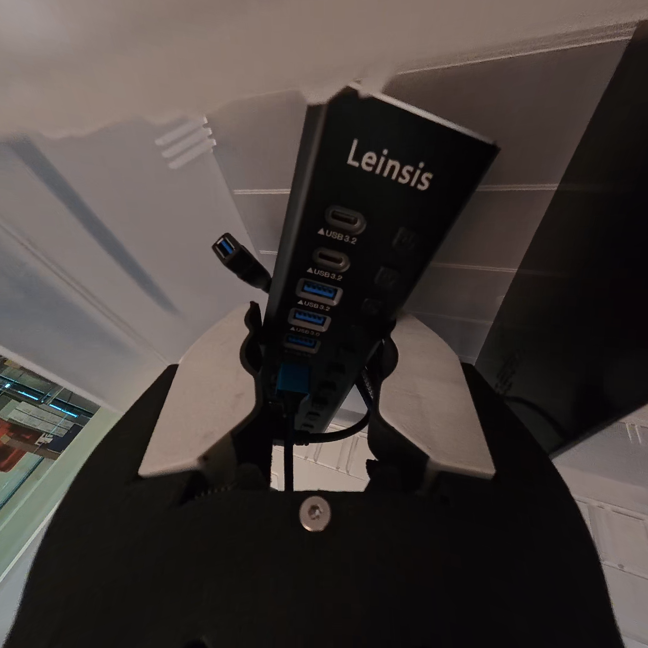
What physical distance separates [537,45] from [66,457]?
3497mm

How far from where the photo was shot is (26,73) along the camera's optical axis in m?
0.101

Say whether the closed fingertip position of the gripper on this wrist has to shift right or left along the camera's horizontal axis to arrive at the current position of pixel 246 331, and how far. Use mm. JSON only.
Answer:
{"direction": "left", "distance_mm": 29}

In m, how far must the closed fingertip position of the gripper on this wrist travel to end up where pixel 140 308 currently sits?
0.237

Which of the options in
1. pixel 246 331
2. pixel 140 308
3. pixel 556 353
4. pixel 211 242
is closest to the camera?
pixel 556 353

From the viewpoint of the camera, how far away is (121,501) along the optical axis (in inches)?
2.17

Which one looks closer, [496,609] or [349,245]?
[496,609]

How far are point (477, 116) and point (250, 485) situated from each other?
0.118 m

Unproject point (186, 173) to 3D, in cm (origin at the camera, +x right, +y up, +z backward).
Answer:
(-6.8, 7.4, -13.4)

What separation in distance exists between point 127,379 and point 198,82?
11.1 centimetres

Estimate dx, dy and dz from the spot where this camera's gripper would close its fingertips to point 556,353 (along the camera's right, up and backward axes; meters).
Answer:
(0.062, -0.017, 0.072)

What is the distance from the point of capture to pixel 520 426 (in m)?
0.069

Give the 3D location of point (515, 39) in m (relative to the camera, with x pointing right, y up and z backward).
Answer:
(0.049, 0.072, -0.069)

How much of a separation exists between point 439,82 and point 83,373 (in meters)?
0.144

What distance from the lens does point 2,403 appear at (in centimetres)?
246.8

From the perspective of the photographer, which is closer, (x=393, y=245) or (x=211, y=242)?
(x=393, y=245)

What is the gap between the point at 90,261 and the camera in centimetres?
23.7

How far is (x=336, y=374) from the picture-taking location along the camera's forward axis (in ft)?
0.402

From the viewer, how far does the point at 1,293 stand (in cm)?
7.0

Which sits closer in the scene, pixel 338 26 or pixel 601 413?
pixel 601 413

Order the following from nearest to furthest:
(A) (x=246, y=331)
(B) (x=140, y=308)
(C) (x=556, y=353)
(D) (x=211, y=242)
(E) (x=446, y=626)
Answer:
(E) (x=446, y=626) < (C) (x=556, y=353) < (A) (x=246, y=331) < (D) (x=211, y=242) < (B) (x=140, y=308)

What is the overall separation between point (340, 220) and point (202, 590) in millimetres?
84

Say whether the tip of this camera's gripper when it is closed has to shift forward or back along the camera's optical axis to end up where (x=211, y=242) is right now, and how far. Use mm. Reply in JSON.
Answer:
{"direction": "forward", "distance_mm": 22}

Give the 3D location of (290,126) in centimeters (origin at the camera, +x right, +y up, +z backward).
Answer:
(-1.2, 7.4, -10.2)

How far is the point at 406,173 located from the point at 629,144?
48 millimetres

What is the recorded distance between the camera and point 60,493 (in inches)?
91.34

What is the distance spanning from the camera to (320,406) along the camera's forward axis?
136 millimetres
